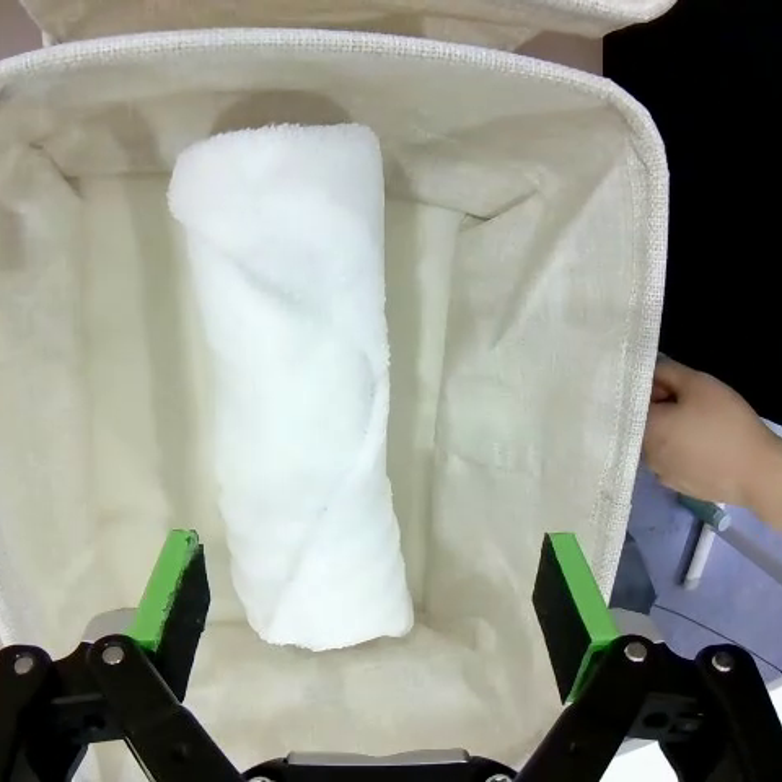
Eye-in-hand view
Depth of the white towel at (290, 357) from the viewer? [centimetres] Roughly 19.2 cm from the viewpoint.
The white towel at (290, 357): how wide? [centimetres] 6.3 cm, roughly.
